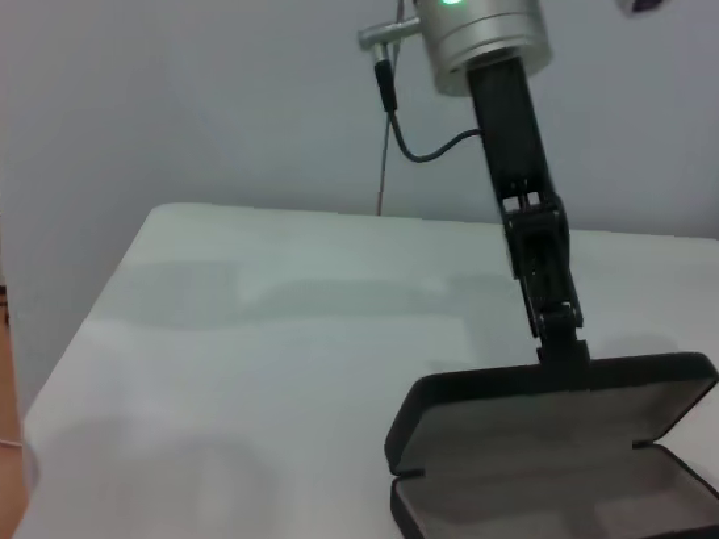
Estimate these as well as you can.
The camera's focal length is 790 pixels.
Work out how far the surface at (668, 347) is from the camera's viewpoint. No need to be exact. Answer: It's roughly 0.59 meters from the lens.
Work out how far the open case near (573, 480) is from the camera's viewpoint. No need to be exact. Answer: It's roughly 0.44 meters from the lens.
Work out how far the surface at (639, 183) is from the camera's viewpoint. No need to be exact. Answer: It's roughly 0.79 meters from the lens.
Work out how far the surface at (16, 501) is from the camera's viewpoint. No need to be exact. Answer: It's roughly 1.35 meters from the lens.
